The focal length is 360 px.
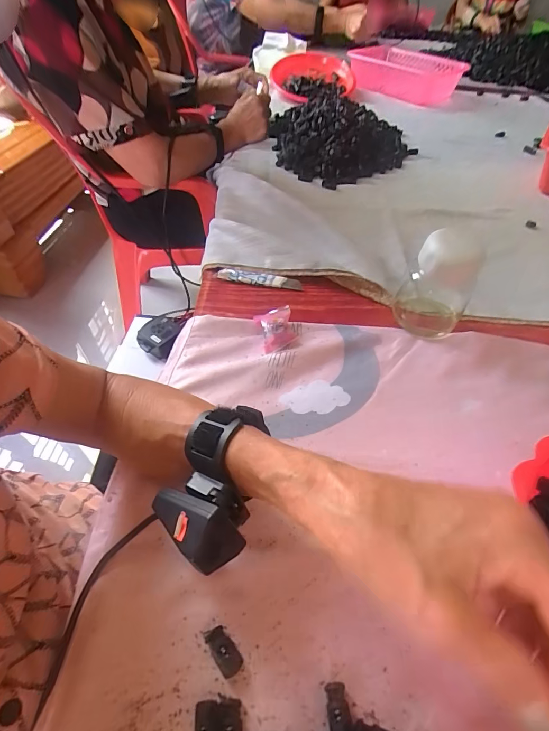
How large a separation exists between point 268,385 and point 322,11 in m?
1.376

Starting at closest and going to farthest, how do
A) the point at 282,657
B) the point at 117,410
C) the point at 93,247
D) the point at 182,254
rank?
the point at 282,657 → the point at 117,410 → the point at 182,254 → the point at 93,247

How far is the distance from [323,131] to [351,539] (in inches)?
29.56

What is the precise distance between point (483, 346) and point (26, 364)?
0.430 metres

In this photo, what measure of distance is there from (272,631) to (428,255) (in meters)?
0.358

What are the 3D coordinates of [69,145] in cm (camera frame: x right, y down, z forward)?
(-34.4, -36.9, 61.1)

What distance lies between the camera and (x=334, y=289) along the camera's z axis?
480 millimetres

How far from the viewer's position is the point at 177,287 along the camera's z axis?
4.013ft

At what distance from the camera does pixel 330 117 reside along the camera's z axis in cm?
69.8

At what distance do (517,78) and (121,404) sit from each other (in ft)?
5.406

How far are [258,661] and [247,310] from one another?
33.8cm

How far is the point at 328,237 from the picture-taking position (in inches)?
20.77

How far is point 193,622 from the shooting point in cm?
24.5

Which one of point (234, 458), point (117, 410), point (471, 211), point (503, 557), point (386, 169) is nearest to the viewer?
point (503, 557)

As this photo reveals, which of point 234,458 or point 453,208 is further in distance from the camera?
point 453,208

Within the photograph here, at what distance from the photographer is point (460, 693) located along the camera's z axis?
229 mm

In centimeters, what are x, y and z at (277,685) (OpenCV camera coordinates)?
(0.2, 19.9, 22.7)

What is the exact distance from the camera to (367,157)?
2.201 feet

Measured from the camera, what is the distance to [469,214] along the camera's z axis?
1.998 ft

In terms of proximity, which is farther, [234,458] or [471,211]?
[471,211]

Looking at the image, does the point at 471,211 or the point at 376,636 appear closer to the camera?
the point at 376,636

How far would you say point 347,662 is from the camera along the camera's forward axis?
23.7 cm

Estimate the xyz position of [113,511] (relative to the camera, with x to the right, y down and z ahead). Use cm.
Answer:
(-13.7, 12.4, 31.0)
